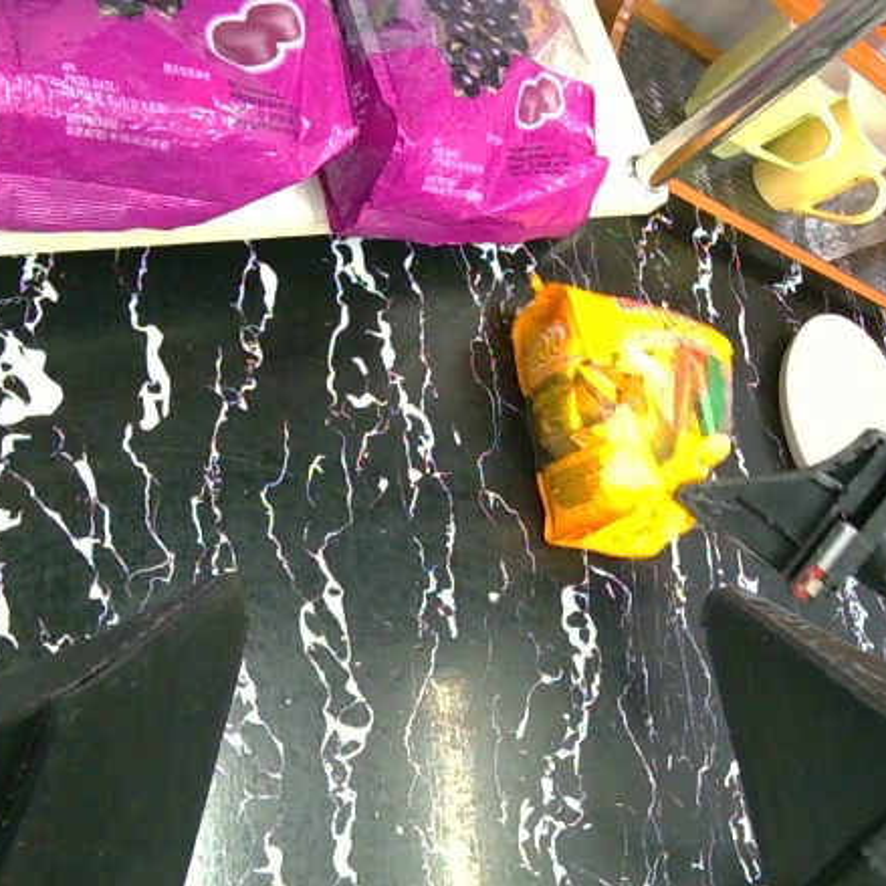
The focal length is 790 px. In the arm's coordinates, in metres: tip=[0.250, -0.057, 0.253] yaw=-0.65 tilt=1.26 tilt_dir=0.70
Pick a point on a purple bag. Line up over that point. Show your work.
Purple bag: pixel (85, 112)
Where the gripper would land: (169, 680)
Offset right in the picture ~ -0.079 m
Offset up in the picture ~ 0.160 m
Picture right, in the arm's axes = (cos(yaw), sin(yaw)) = (cos(-0.65), sin(-0.65)) = (0.796, -0.605)
Picture up, in the arm's axes = (-sin(yaw), cos(yaw)) = (0.605, 0.796)
Move = offset right * picture right + offset up * picture up = -0.079 * (0.796, -0.605) + 0.160 * (0.605, 0.796) = (0.034, 0.175) m
Goal = tip + move = (0.250, -0.057) + (0.034, 0.175) = (0.284, 0.118) m
Distance to move = sqrt(0.034**2 + 0.175**2) = 0.178 m
Already lined up (within 0.02 m)? 0.178 >= 0.02, so no
